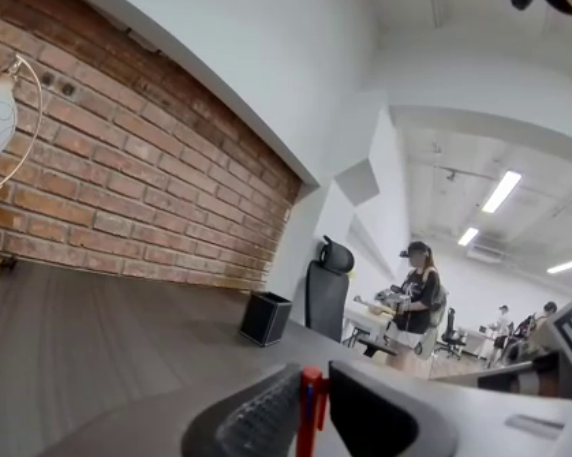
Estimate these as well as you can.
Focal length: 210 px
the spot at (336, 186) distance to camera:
115 centimeters
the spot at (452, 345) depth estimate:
331 centimeters
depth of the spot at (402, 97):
115 centimeters
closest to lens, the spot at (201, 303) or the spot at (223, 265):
the spot at (201, 303)
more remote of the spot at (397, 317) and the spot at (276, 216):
the spot at (397, 317)
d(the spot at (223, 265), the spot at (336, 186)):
74 centimeters
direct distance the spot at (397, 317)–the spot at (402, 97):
178 centimeters
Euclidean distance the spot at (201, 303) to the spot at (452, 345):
545 centimeters
